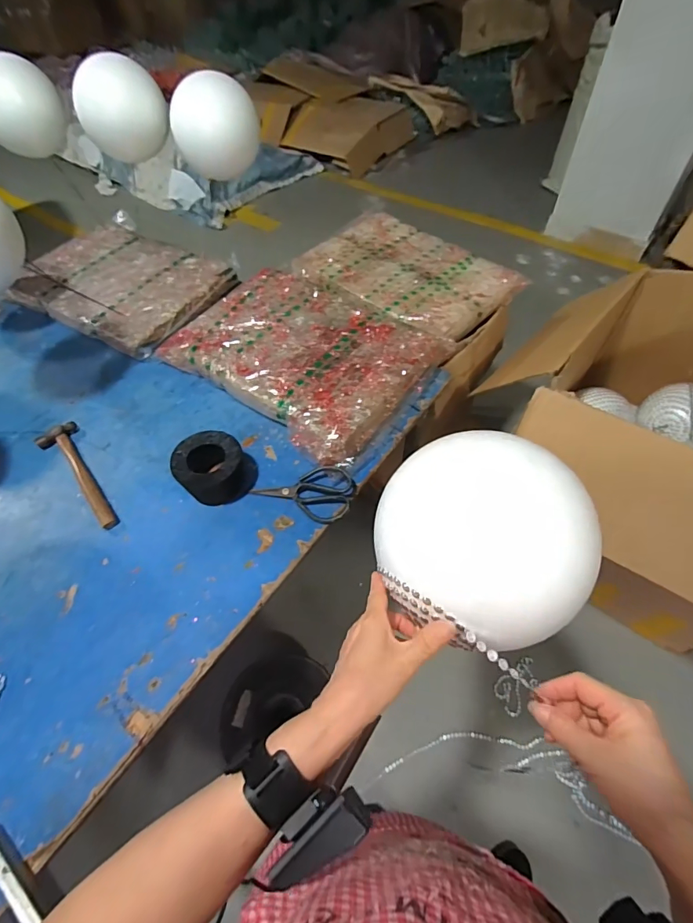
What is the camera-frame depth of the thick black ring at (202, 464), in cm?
76.1
